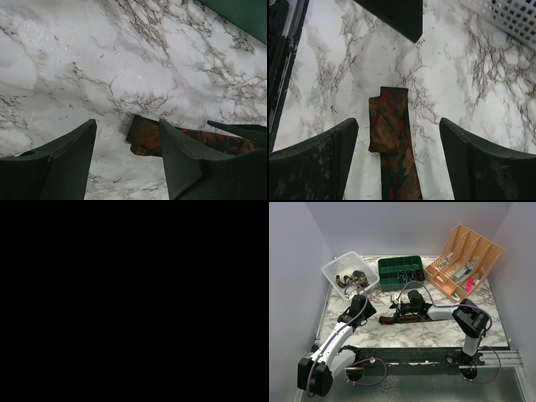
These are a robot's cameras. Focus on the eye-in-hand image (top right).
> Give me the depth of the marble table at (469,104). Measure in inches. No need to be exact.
9 in
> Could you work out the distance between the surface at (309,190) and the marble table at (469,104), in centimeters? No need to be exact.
21 cm
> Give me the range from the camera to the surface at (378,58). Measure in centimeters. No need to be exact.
27 cm
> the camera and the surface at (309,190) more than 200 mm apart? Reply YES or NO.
NO
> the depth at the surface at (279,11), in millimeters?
306 mm
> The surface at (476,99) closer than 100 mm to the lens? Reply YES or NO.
NO
